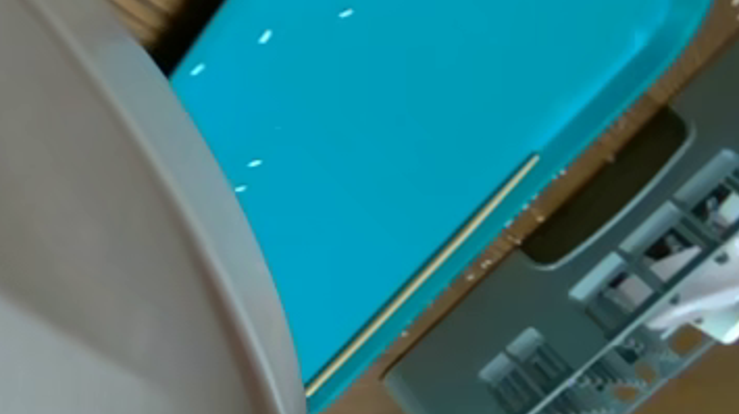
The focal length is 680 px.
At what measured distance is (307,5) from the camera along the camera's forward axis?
248 millimetres

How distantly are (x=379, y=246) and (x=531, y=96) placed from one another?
0.404ft

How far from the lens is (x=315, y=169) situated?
321 mm

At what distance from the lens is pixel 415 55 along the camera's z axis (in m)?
0.31

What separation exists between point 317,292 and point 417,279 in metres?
0.09

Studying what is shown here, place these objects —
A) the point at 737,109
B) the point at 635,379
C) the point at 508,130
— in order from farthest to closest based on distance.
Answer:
the point at 635,379, the point at 737,109, the point at 508,130

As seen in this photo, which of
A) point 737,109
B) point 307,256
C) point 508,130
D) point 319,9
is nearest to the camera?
point 319,9

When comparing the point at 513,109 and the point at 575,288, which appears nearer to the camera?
the point at 513,109

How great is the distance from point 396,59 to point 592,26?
137mm

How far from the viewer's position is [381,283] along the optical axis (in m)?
0.45

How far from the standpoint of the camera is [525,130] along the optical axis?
41.8 cm

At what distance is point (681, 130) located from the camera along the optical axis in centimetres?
51.8

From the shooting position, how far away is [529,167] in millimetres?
456

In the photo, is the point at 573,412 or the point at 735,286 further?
the point at 573,412

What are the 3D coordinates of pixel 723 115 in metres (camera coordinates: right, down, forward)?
(0.251, -0.065, 0.509)

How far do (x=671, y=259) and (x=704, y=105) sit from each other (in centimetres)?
11.4

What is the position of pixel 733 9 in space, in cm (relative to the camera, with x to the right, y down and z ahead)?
(24.3, -13.3, 48.0)

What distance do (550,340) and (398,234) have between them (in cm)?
19.4

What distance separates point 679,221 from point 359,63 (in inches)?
13.19

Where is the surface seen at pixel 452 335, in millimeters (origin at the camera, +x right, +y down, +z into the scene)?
(68, 108, 572)

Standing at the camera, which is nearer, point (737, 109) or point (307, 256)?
point (307, 256)

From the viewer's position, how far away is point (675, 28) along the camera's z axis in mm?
420

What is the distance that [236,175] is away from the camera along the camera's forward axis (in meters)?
0.29
